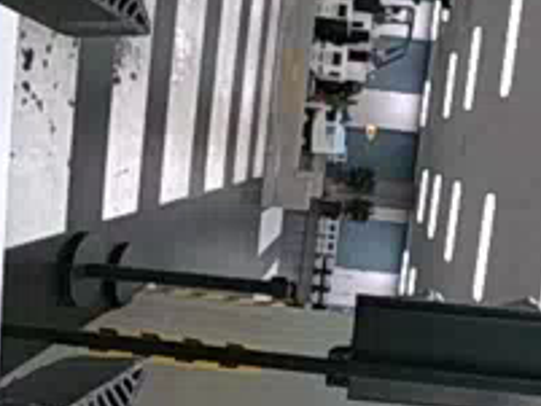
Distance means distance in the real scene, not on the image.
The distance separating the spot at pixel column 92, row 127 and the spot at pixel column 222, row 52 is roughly 2.0 m.
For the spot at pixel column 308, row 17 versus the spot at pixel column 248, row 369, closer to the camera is the spot at pixel column 248, row 369.
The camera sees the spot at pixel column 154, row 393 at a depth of 2.6 m.
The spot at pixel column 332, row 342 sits 2.7 m from the camera.
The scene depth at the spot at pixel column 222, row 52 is 4.4 m.
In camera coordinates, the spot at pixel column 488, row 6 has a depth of 7.7 m.
